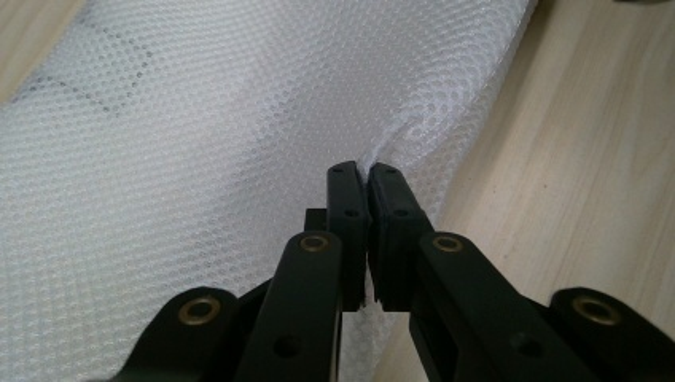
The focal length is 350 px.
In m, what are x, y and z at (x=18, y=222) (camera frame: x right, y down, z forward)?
(-0.131, 0.013, 0.141)

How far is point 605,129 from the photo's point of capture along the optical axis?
15.1 centimetres

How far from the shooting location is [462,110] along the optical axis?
0.365 ft

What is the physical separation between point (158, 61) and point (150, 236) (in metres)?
0.085

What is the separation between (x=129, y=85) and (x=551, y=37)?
202mm

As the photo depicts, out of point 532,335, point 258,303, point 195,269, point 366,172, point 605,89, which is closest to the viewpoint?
point 532,335

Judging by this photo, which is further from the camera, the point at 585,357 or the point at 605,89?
the point at 605,89

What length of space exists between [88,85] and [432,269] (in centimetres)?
17.7

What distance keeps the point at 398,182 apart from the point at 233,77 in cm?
11.1

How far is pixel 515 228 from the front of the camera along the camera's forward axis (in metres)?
0.142

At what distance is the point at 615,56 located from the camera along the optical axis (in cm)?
16.0

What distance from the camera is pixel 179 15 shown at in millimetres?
170

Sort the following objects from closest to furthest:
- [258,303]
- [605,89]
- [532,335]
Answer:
[532,335], [258,303], [605,89]

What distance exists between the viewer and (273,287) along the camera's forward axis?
0.201 ft

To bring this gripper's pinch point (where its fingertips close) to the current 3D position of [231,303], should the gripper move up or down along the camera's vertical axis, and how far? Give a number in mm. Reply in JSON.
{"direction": "down", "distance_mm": 18}

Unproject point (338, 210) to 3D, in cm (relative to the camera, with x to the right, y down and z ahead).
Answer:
(0.0, 0.5, 8.5)

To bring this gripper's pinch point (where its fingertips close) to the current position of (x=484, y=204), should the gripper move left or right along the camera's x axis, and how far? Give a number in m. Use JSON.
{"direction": "right", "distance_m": 0.052}

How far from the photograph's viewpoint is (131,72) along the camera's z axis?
16.4cm

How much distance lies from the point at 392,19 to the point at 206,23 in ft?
0.300

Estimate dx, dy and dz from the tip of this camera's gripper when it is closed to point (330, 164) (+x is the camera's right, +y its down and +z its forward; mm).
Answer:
(-13, -13, 35)

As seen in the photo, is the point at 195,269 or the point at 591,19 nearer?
the point at 195,269

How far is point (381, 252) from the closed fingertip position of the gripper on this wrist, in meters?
0.033

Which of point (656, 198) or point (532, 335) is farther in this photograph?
point (656, 198)

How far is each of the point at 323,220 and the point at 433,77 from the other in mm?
61

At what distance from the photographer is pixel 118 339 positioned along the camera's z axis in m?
0.125

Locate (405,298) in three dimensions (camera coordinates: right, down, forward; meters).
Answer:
(0.016, 0.026, 0.083)

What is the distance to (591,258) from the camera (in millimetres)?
138
